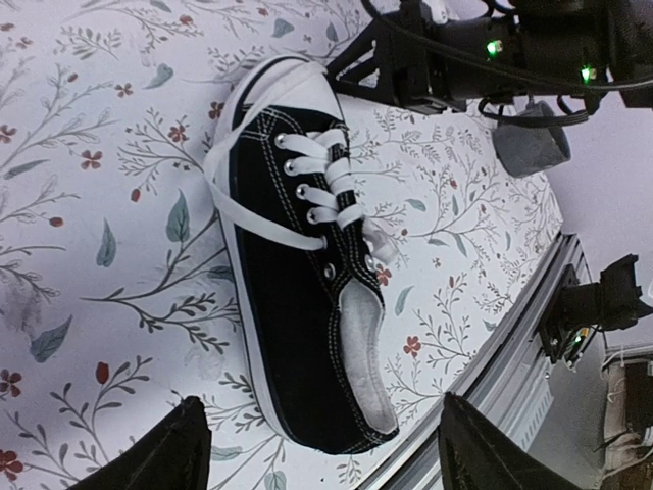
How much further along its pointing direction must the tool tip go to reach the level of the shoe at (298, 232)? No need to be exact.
Around 12 cm
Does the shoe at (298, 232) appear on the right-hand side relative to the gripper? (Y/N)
N
